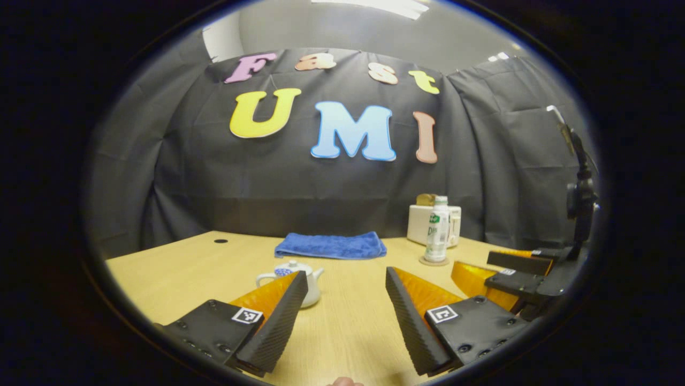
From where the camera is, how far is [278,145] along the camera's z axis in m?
0.683

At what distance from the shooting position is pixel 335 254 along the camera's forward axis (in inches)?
19.96

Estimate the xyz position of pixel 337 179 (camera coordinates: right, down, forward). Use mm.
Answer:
(-23, -86, 717)

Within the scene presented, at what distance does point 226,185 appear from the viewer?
2.124 ft

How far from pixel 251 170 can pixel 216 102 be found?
0.587m

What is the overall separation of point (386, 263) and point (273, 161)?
2.042ft

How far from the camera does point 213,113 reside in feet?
2.051

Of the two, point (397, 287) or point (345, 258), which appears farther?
point (345, 258)

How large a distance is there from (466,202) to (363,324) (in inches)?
34.33

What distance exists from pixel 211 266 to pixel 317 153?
24.31 inches

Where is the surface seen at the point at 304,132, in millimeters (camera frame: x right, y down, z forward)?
(-173, -334, 702)

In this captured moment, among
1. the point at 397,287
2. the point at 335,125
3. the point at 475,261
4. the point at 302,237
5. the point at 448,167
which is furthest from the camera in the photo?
the point at 448,167

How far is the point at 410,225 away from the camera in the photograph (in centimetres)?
71.6

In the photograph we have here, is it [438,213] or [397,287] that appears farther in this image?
[438,213]

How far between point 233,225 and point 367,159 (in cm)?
71.3

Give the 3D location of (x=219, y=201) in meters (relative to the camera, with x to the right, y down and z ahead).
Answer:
(-0.577, 0.021, 0.647)

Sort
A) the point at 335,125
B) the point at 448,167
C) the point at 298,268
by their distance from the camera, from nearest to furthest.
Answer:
1. the point at 298,268
2. the point at 335,125
3. the point at 448,167

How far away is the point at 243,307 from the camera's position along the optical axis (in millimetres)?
67

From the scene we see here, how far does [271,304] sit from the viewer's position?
8.2 cm

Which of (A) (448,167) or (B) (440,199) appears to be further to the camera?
(A) (448,167)

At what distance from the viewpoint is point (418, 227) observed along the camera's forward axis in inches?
25.64

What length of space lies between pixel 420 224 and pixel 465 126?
2.614ft

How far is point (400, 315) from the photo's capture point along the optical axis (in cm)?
8.3
